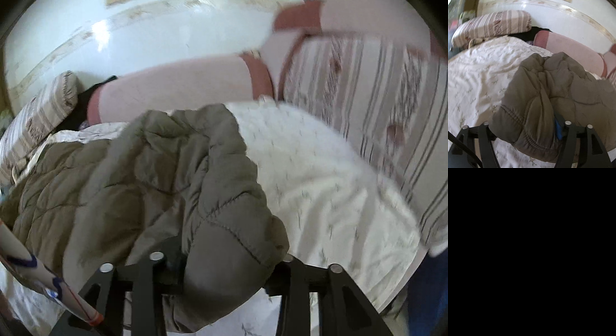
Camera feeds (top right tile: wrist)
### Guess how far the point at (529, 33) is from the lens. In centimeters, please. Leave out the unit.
59.0

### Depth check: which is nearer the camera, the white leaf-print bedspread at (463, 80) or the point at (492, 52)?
white leaf-print bedspread at (463, 80)

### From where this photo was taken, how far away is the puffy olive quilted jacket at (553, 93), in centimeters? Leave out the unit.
14.6

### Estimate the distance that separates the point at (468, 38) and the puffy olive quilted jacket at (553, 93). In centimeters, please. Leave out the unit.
74.5

